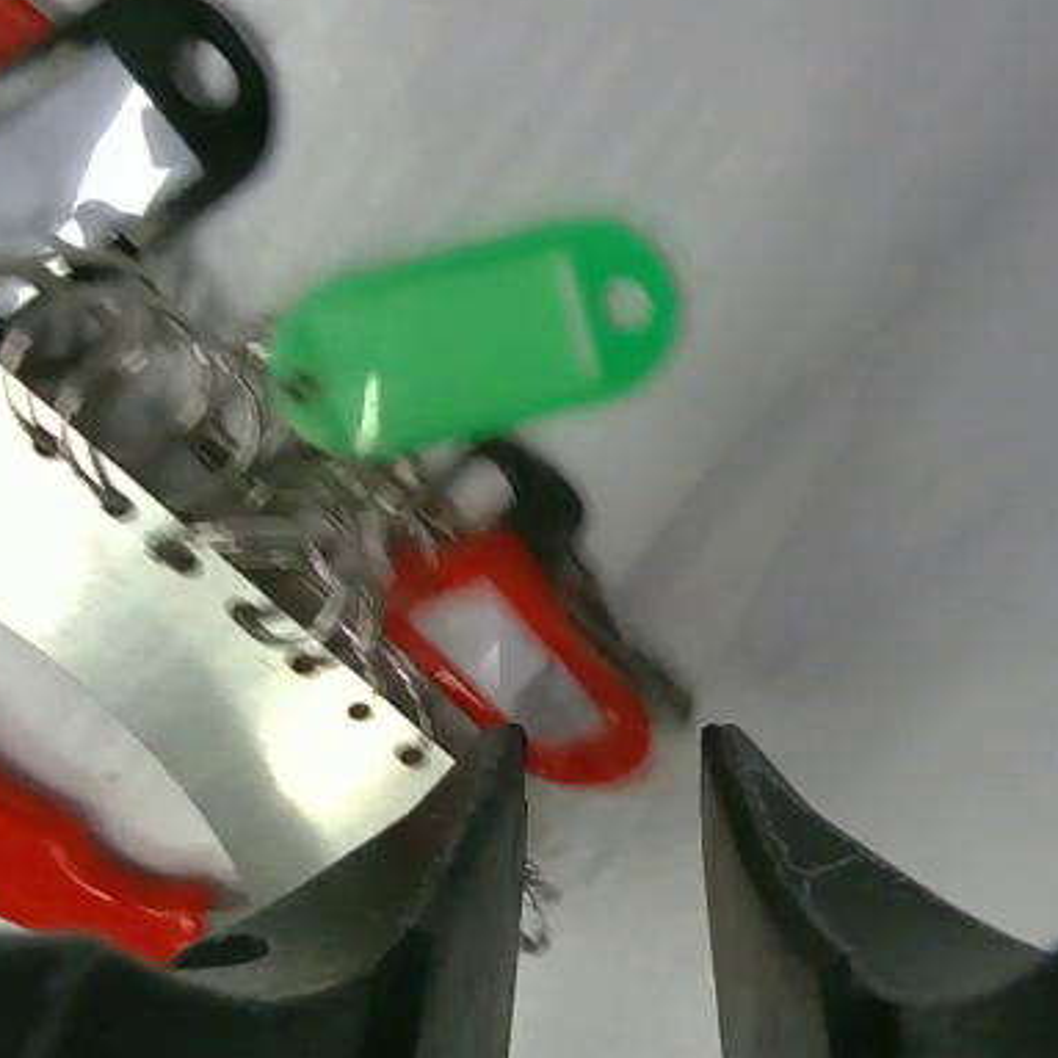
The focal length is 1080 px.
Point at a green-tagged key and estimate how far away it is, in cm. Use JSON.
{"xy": [470, 338], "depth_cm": 12.8}
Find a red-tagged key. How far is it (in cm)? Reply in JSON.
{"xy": [515, 669], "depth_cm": 14.8}
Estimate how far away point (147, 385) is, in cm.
13.0
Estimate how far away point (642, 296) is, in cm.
12.7
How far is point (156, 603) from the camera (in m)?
0.143
